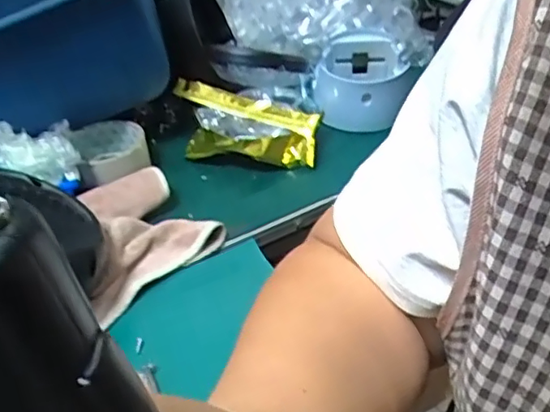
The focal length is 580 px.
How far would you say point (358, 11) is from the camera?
720mm

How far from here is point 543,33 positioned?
237 millimetres

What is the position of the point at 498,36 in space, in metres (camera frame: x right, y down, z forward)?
(0.098, -0.075, 0.257)

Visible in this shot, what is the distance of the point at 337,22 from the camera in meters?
0.711

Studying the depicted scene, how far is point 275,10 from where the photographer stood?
0.746 meters

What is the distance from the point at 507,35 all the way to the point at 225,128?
1.330ft

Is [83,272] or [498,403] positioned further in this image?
[83,272]

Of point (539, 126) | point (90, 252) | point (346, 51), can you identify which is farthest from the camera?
point (346, 51)

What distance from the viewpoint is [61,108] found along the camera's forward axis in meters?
0.867

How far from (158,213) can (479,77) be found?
1.151 ft

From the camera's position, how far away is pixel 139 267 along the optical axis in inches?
19.06

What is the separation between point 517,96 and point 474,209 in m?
0.051

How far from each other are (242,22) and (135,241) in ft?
1.286

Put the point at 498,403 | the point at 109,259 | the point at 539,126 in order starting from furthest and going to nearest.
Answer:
the point at 109,259 → the point at 498,403 → the point at 539,126

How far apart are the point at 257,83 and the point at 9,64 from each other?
27.2 centimetres

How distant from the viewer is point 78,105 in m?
0.885

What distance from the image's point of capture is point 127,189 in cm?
53.4

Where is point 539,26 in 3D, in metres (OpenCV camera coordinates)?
(0.108, -0.074, 0.239)

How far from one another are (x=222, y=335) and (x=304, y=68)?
311mm

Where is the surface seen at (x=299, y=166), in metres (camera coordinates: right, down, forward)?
(0.025, -0.040, 0.596)

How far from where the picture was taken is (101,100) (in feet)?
3.020

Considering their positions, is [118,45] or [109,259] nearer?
[109,259]

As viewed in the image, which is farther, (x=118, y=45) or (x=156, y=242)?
(x=118, y=45)
